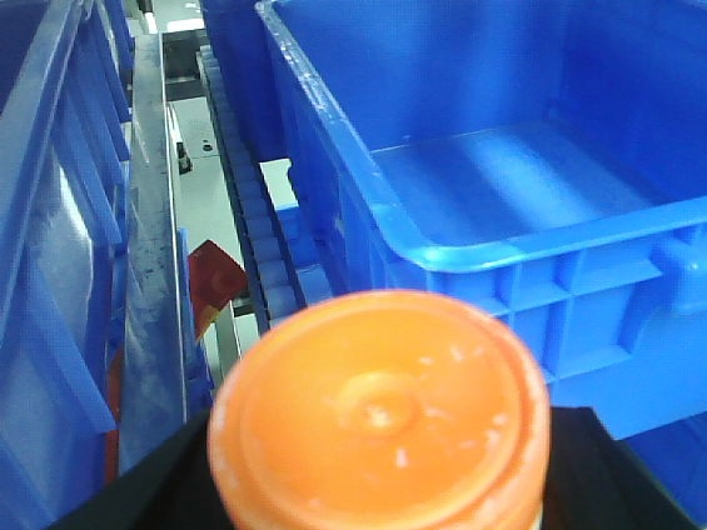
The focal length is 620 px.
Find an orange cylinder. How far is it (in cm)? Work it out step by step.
Position in the image: (378, 426)
Edge pixels: (208, 445), (549, 445)
Apparent size = 549 - 208 = 341 px
Physical size ~ 4.7 cm
Distance = focal length * physical size / apparent size = 620 * 4.7 / 341 = 8.5 cm
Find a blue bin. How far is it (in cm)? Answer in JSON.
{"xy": [501, 250], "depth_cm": 22.3}
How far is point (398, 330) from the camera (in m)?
0.10
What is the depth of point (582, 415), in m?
0.10
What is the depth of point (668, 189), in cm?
52.7
